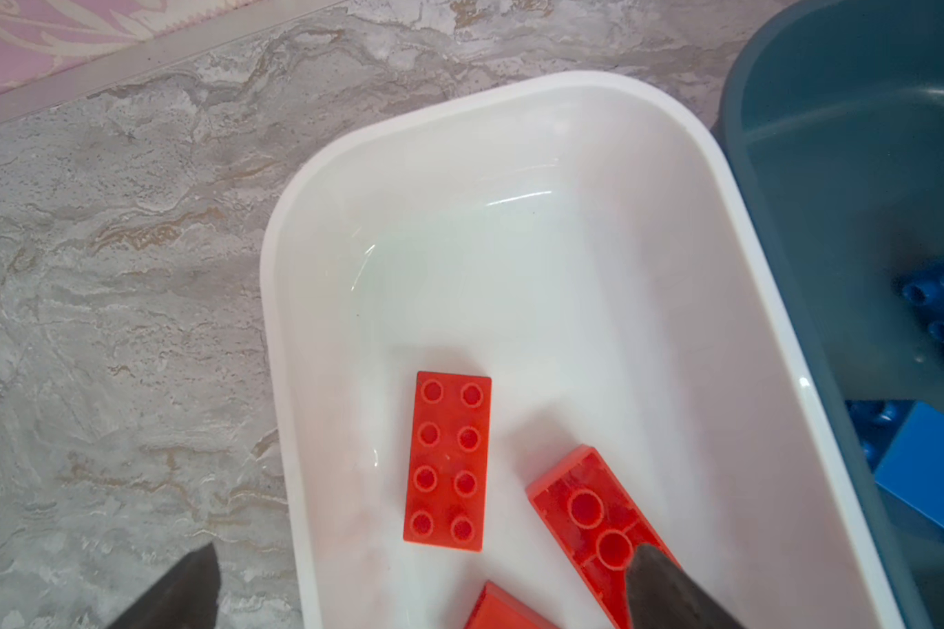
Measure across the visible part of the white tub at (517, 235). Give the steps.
Real size ≈ 16.3 cm
Opposite edges: (283, 460), (813, 390)
Size in the image = √((813 - 283)² + (460 - 390)²) = 535 px
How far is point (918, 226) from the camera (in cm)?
19.9
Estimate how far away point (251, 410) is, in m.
0.225
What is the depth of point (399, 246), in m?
0.224
